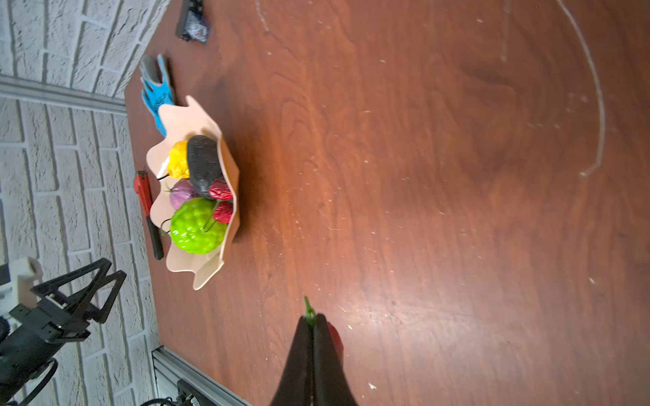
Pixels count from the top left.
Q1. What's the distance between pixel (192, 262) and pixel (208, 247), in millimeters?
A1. Roughly 69 millimetres.

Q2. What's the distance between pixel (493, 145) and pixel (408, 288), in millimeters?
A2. Roughly 125 millimetres.

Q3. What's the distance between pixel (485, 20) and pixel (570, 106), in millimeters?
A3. Roughly 75 millimetres.

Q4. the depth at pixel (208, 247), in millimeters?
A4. Roughly 325 millimetres.

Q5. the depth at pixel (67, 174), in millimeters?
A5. Roughly 634 millimetres.

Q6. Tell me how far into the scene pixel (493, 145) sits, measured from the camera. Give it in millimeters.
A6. Roughly 160 millimetres.

